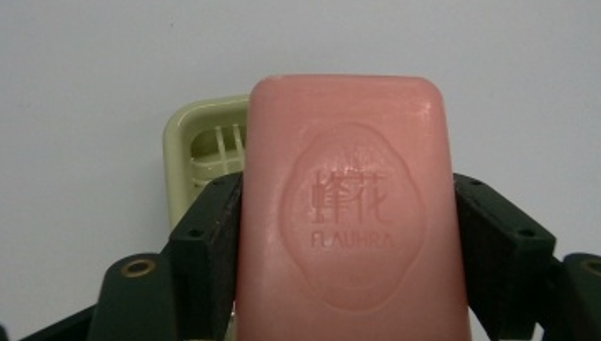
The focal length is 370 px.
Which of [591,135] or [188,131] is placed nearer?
[188,131]

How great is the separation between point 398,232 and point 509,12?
0.898 ft

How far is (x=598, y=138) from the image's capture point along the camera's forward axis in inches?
8.74

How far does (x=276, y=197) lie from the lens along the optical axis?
7.2 cm

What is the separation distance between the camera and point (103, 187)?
18.4 cm

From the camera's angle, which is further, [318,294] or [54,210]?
[54,210]

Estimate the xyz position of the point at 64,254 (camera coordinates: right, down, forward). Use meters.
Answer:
(-0.109, 0.039, 0.167)

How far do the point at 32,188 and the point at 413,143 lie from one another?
0.189m

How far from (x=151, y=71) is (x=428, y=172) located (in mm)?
195

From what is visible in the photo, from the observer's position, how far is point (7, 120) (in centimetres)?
19.7

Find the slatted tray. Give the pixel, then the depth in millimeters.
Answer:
[200, 145], 180 millimeters

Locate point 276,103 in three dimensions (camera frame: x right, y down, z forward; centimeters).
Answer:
(-0.5, -1.4, 7.8)

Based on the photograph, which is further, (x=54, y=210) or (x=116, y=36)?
(x=116, y=36)

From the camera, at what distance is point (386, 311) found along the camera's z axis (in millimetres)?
68

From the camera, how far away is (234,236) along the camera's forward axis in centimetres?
7.7

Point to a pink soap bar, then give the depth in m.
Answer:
(351, 229), 0.070 m

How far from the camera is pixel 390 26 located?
0.253m

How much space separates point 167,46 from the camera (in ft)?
0.752

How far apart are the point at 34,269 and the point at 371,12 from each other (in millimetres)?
250
